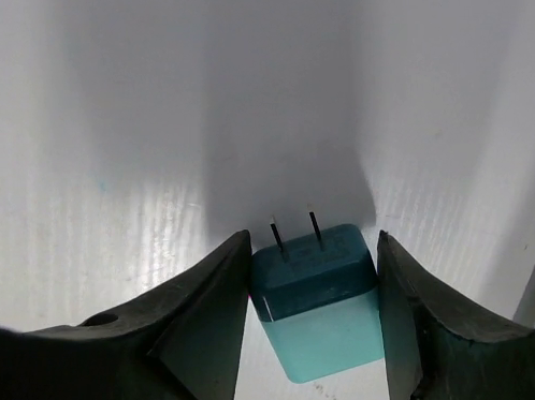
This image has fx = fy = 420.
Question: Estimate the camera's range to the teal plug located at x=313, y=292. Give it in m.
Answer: 0.131 m

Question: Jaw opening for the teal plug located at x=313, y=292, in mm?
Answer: 39 mm

